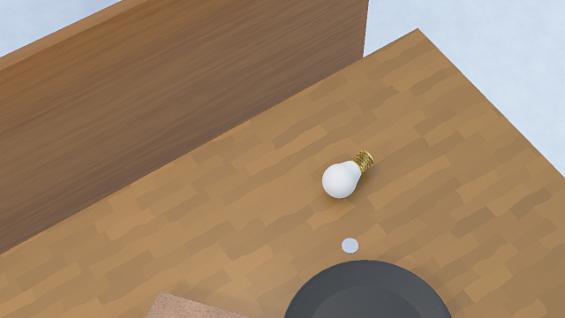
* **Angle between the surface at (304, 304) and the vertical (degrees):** 70 degrees
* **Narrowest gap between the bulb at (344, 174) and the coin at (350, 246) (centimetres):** 6 centimeters
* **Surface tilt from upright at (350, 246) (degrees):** 90 degrees
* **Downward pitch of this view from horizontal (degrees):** 59 degrees
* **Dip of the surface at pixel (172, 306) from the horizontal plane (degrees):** 18 degrees
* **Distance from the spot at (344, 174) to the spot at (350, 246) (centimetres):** 10 centimeters
